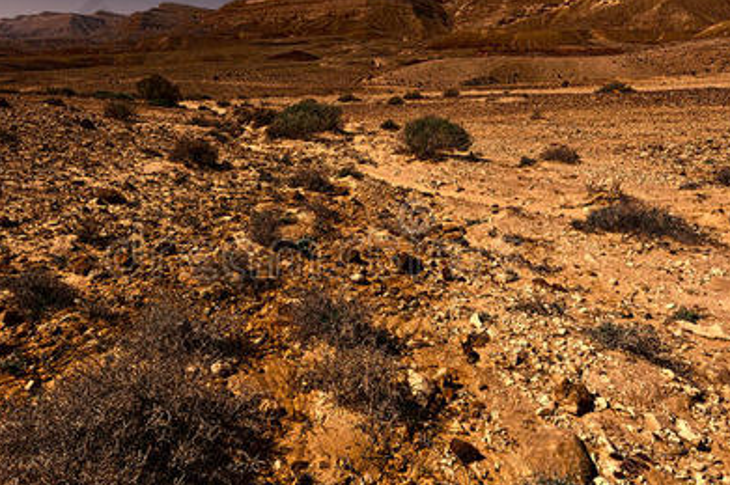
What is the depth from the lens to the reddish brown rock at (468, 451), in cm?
348.7
